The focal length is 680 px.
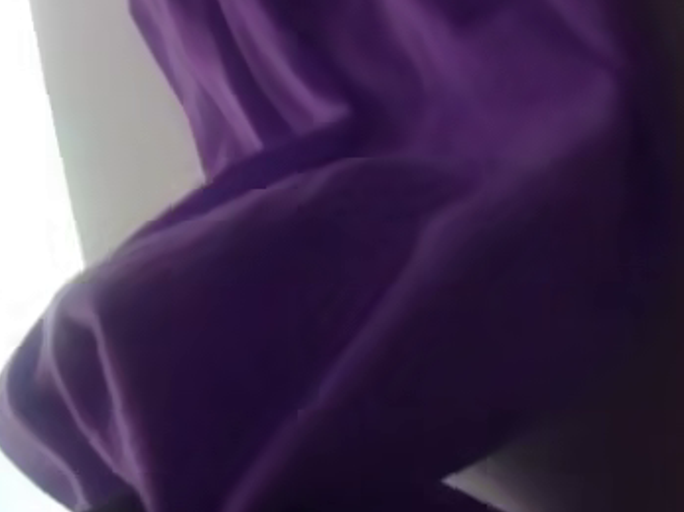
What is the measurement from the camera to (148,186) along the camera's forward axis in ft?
1.123

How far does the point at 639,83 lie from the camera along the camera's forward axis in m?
0.133

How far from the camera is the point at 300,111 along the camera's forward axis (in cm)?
20.8

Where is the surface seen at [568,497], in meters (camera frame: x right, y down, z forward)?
(0.061, 0.060, 0.163)

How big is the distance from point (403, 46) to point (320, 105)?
3.2cm

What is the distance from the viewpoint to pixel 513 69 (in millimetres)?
150

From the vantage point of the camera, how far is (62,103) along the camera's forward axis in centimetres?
44.3

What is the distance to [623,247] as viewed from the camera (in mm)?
133

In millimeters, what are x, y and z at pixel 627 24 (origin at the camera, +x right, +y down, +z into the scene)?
(64, -50, 132)

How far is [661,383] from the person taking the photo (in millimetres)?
141

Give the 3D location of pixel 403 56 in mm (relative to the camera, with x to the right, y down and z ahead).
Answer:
(18, -54, 180)

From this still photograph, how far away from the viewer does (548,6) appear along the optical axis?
5.66 inches

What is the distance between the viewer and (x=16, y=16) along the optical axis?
0.512 metres

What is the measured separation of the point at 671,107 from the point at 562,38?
28 mm

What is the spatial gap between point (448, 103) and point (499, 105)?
0.055 ft

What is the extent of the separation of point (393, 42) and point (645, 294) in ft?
0.307

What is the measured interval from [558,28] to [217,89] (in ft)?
0.449
